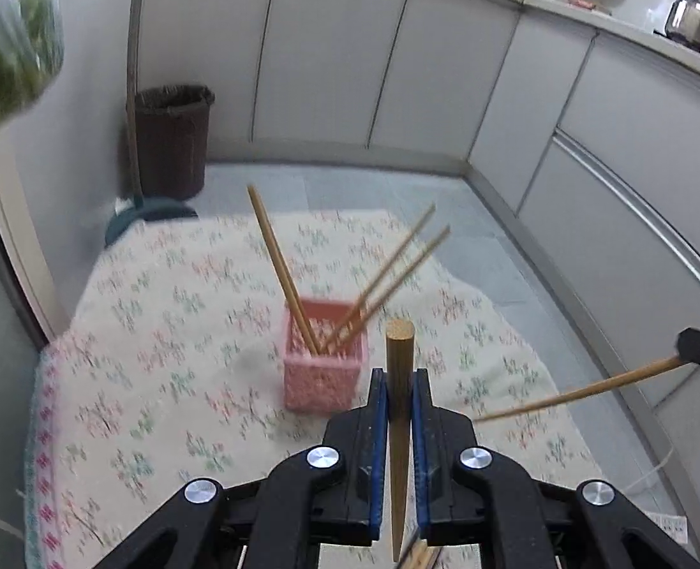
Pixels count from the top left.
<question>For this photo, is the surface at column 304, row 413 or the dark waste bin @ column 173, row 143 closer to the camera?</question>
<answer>The surface at column 304, row 413 sits closer.</answer>
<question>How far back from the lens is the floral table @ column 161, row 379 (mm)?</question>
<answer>Somewhere near 393 millimeters.</answer>
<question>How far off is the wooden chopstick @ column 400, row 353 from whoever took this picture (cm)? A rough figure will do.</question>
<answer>The depth is 11 centimeters.</answer>
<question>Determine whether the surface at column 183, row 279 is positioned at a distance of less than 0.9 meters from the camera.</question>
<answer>Yes.</answer>
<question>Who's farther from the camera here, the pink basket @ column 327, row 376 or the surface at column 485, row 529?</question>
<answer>I think the pink basket @ column 327, row 376.</answer>
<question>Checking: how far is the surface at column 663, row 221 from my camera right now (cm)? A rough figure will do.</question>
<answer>64 centimeters or so.</answer>
